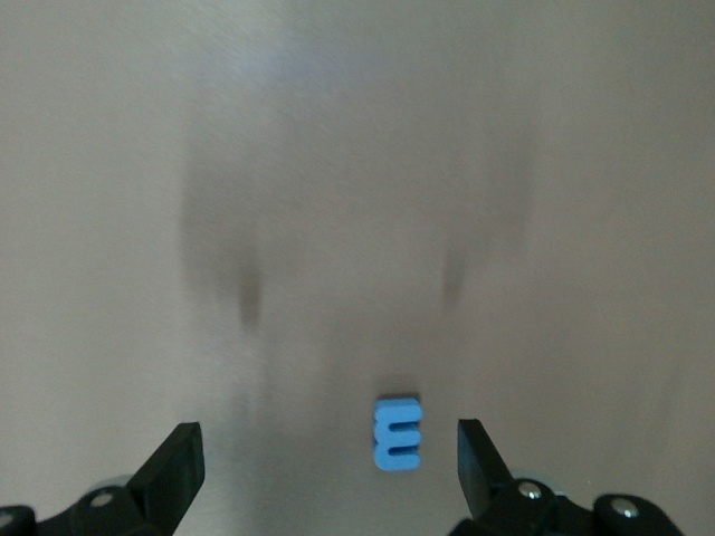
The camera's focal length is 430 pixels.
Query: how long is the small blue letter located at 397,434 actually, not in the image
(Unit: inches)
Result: 1.5
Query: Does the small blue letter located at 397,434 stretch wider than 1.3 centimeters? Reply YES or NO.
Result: YES
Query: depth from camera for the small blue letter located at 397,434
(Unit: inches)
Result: 8.4
